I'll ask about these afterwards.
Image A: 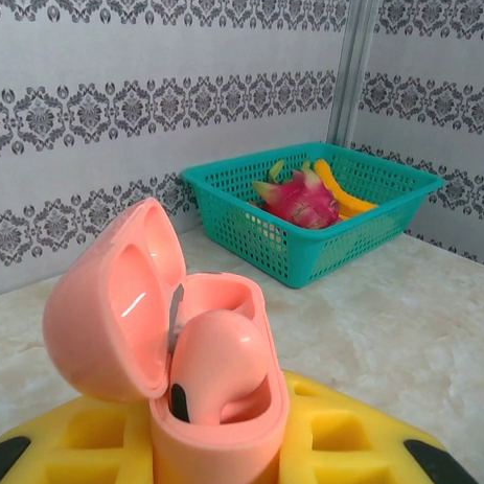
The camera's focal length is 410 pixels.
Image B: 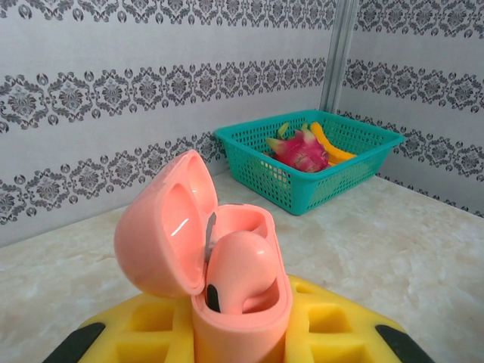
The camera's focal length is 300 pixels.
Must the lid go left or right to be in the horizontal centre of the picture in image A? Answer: Right.
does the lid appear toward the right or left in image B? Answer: Left.
